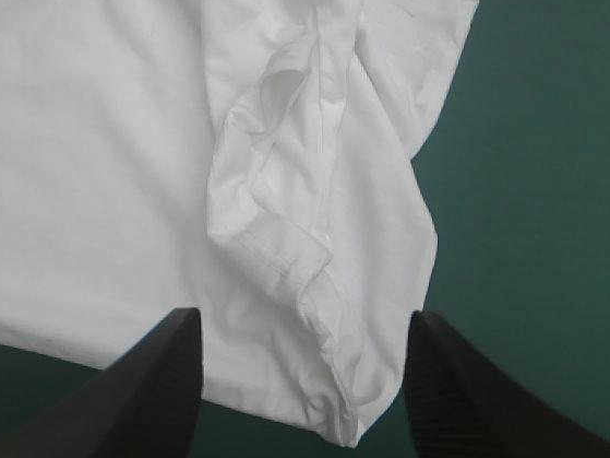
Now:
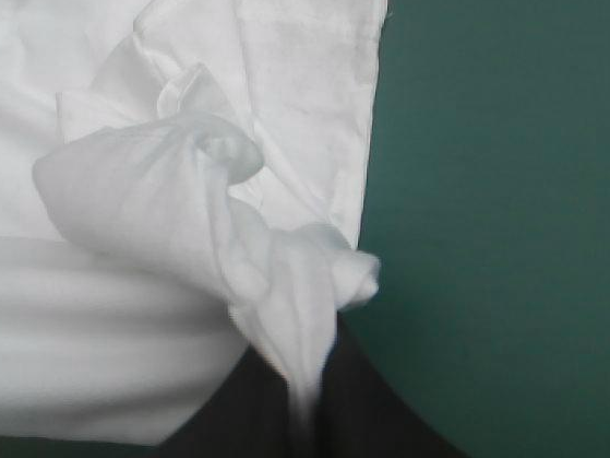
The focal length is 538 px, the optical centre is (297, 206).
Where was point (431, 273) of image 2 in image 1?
[488, 171]
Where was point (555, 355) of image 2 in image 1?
[576, 258]
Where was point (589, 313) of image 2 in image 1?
out of view
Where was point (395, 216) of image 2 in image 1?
[469, 117]
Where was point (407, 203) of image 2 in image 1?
[482, 108]
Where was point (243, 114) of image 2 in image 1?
out of view
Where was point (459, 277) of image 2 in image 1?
[512, 179]
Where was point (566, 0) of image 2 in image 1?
out of view
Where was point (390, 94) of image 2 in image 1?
[490, 9]
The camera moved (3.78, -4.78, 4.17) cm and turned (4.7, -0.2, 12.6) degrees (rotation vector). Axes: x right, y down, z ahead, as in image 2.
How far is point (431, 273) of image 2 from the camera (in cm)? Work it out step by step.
In image 1: (488, 171)
Lens distortion: small
Without the rotation = (488, 171) rotated by (-4.7, 0.2, -12.6) degrees = (482, 174)
Shift in y = 174 - 273 = -99 px
Pixels from centre = 174 - 206 = -32 px
Depth = (focal length * move down - pixels from centre * move ahead) / shift = (538 * (-4.78) - (-32) * 4.17) / (-99) = (-2571.64 - (-133.44)) / (-99) = -2438.2 / (-99) = 24.6 cm
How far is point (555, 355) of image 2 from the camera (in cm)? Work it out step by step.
In image 1: (576, 258)
Lens distortion: small
Without the rotation = (576, 258) rotated by (-4.7, 0.2, -12.6) degrees = (590, 240)
Shift in y = 240 - 355 = -115 px
Pixels from centre = 240 - 206 = 34 px
Depth = (focal length * move down - pixels from centre * move ahead) / shift = (538 * (-4.78) - 34 * 4.17) / (-115) = (-2571.64 - 141.78) / (-115) = -2713.42 / (-115) = 23.6 cm
